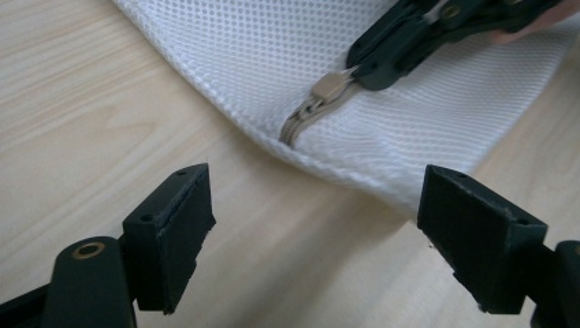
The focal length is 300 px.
Operator: Can you tell how far the point at (x=364, y=100) is from the camera? Give it in millimeters.
Robot: The camera is 163 millimeters from the point at (x=364, y=100).
Operator: Which of the point at (x=199, y=286) and the slider at (x=330, y=86) is at the front, depth-wise?
Robot: The point at (x=199, y=286) is closer.
Operator: Not the pixel distance, the real one: how far is the point at (x=270, y=126) from the slider at (x=330, y=86)? Give it in millimeters.
Robot: Around 35 millimeters, point to point.
Operator: How much distance separates the camera from the point at (x=307, y=211)? Give it in millimeters.
Robot: Somewhere near 139 millimeters.
